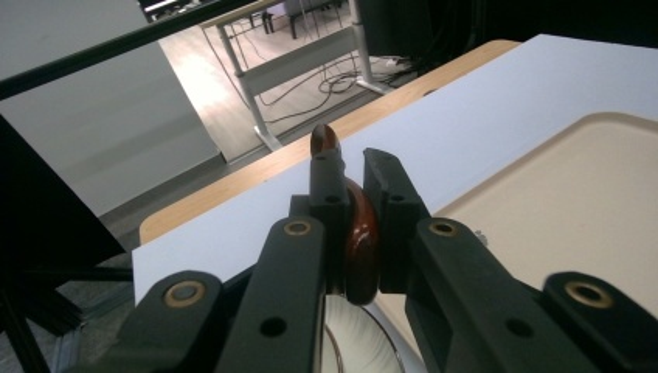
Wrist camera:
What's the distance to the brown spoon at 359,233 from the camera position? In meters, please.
0.088m
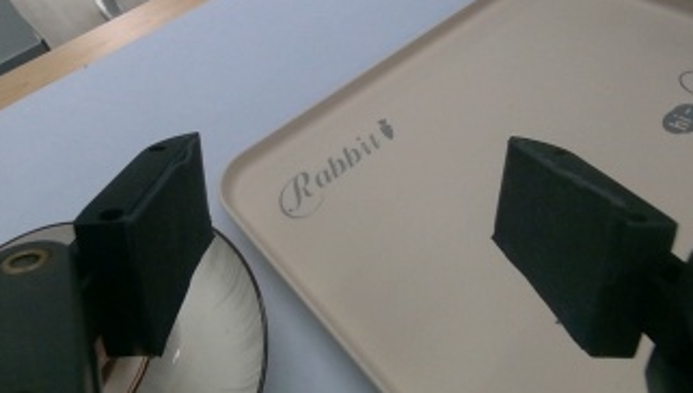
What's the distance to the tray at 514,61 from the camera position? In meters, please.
0.365m
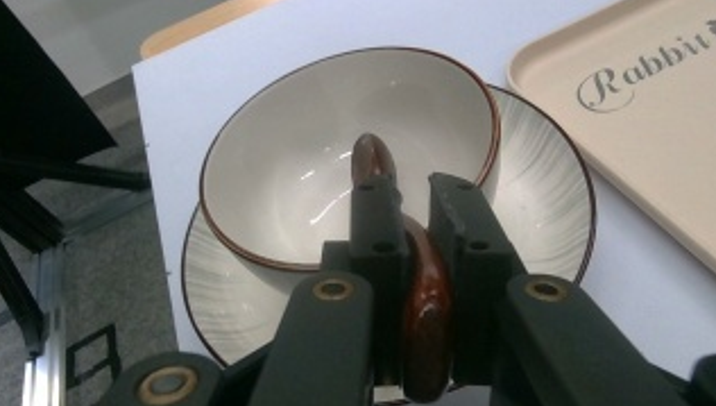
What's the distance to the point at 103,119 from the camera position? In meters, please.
1.746m
